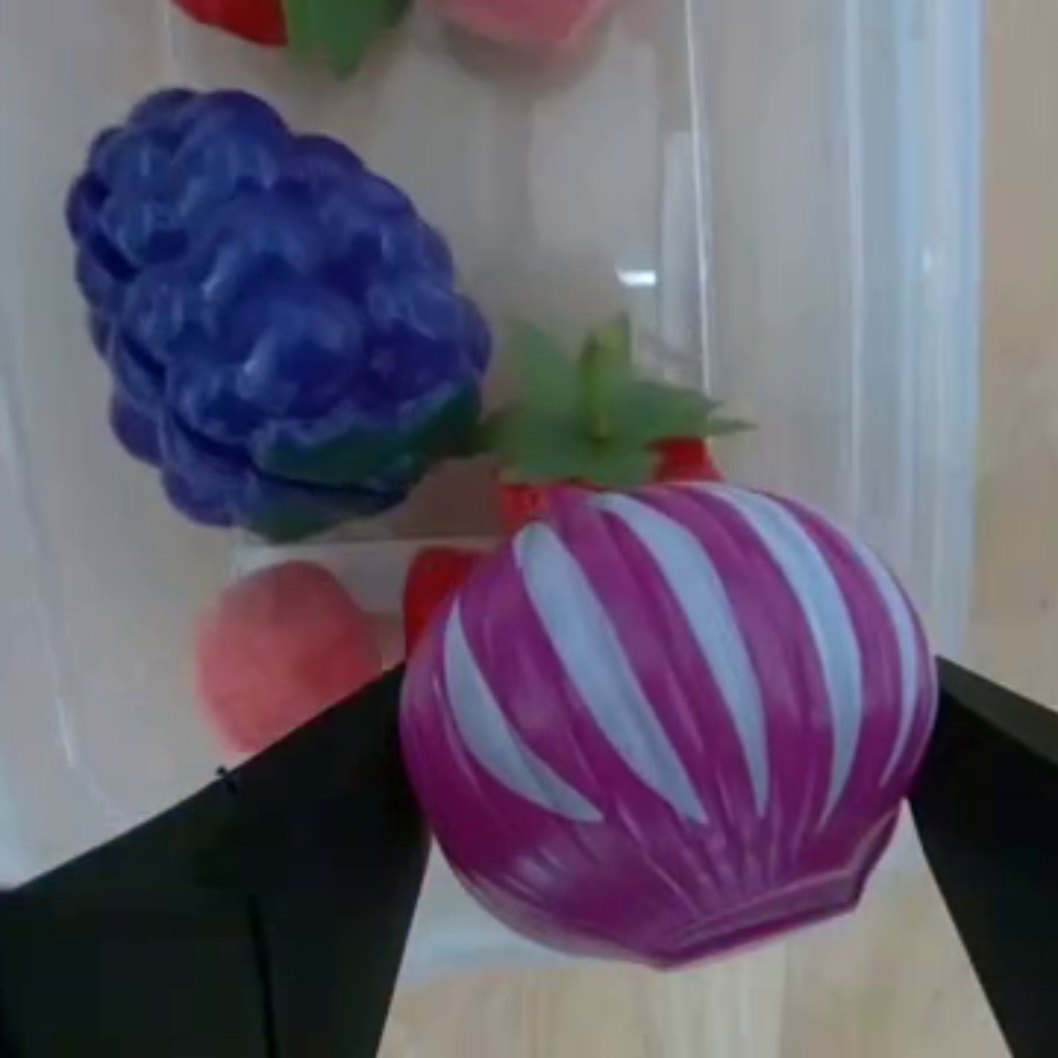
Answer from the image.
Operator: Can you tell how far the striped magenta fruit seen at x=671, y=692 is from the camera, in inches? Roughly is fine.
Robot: 3 inches
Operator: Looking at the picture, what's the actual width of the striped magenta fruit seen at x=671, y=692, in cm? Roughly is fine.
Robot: 5 centimeters
